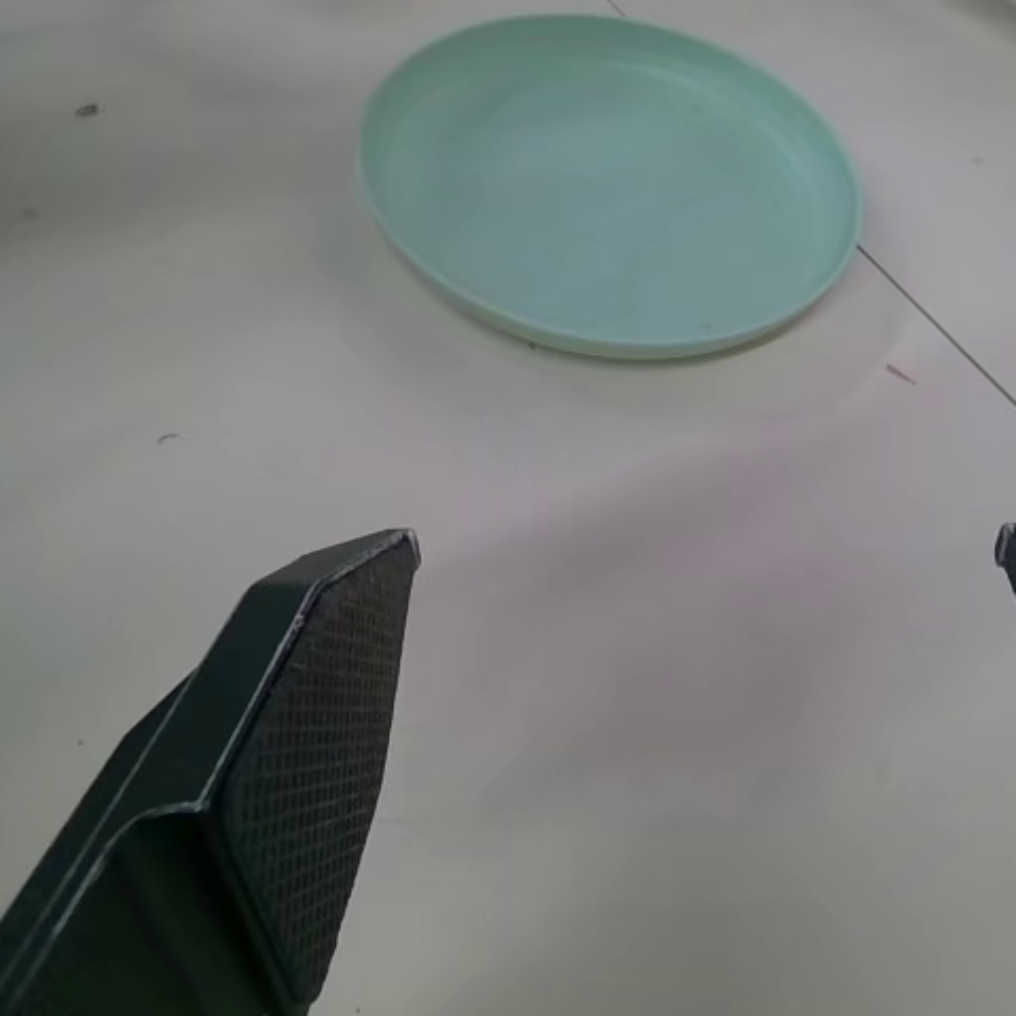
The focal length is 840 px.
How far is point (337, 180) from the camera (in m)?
0.327
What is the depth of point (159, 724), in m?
0.063
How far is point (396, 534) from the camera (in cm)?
9.8
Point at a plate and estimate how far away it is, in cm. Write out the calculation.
Position in the image: (612, 189)
Endpoints: (361, 151), (859, 223)
Size in pixels = √((859 - 361)² + (223 - 151)²) = 503 px
True size ≈ 20.2 cm
Depth = focal length · true size / size in pixels = 840 · 20.2 / 503 = 33.7 cm
